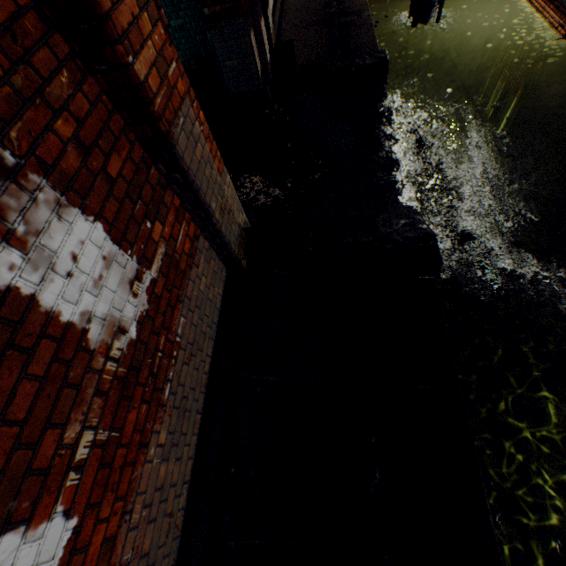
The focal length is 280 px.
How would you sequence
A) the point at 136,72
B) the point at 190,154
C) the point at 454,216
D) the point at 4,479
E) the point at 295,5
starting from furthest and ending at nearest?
the point at 454,216 > the point at 295,5 > the point at 190,154 > the point at 136,72 > the point at 4,479

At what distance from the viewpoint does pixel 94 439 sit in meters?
1.34

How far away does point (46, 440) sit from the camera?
3.70ft

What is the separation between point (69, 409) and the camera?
1228 mm

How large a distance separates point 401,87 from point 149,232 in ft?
39.0

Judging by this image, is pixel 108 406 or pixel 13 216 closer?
pixel 13 216

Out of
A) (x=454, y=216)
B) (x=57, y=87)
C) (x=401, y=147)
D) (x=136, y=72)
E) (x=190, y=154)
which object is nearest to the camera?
(x=57, y=87)

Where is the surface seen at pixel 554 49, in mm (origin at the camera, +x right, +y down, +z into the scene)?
(7053, -6044, 7340)

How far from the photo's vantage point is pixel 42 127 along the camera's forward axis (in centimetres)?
117

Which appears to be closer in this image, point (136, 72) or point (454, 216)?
point (136, 72)

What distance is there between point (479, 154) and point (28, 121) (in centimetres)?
1287

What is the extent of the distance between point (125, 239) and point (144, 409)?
1.02m

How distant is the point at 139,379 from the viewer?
167cm

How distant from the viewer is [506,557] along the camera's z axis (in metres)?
5.60

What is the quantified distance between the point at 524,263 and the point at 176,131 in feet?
35.2

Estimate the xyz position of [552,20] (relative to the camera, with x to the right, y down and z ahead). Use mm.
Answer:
(7025, -6841, 7383)

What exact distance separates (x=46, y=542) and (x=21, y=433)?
0.47 m

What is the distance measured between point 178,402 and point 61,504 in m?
0.89

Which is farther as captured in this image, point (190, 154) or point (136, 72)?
point (190, 154)

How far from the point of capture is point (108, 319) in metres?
1.46

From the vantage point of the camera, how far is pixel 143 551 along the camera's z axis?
5.38 feet

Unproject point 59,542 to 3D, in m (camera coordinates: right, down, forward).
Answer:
(-0.92, 1.06, 1.16)

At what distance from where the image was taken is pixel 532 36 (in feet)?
24.3
